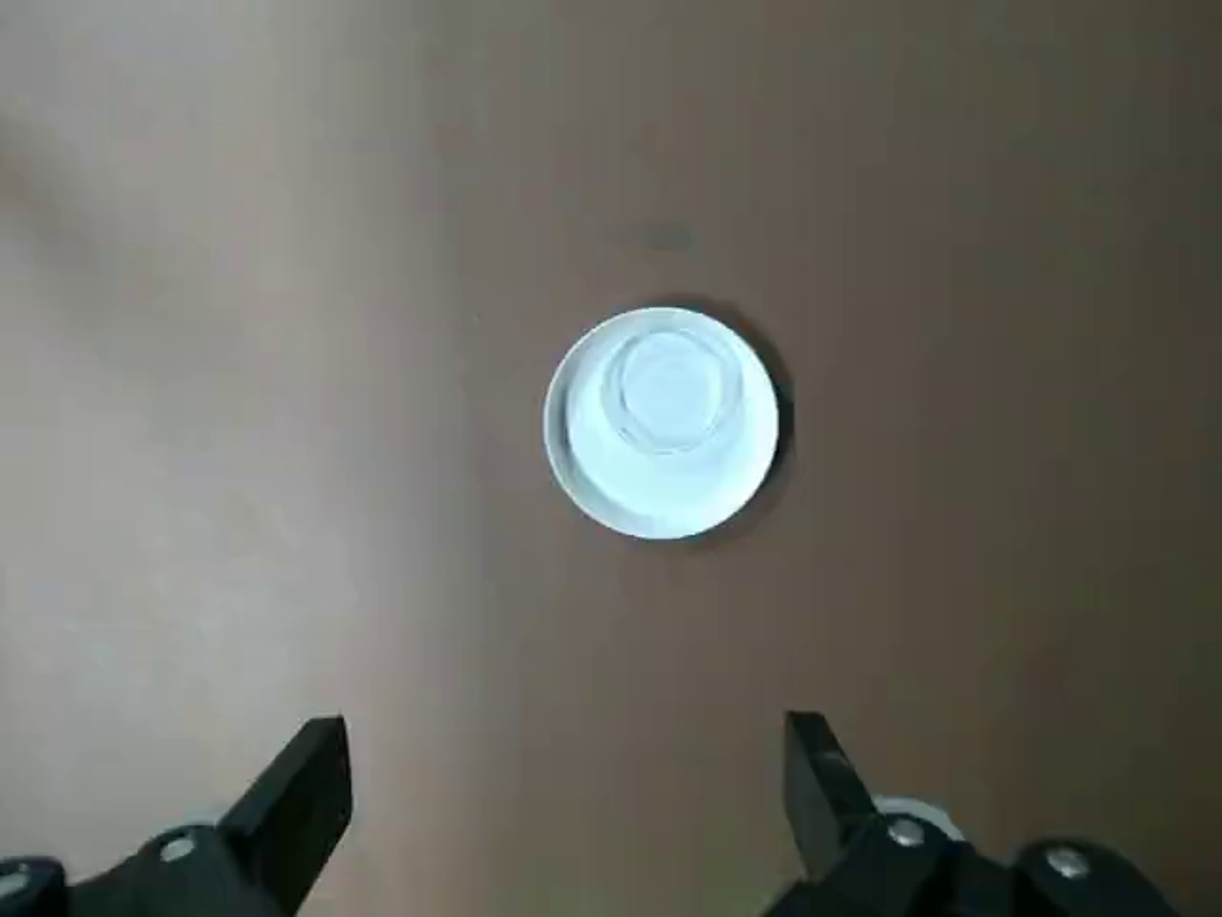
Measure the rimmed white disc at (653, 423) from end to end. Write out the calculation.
Physical size: about 18.7 cm
Edge pixels: (545, 423), (778, 423)
Size in the image = 778 - 545 = 233 px
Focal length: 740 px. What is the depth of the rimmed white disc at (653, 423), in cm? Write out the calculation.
Depth = focal length * physical size / size in the image = 740 * 18.7 / 233 = 59.4 cm
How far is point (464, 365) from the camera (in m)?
0.603
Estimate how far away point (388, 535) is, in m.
0.626
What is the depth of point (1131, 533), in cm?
61.0
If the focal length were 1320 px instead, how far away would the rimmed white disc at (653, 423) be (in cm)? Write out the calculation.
Depth = focal length * physical size / size in the image = 1320 * 18.7 / 233 = 105.9 cm
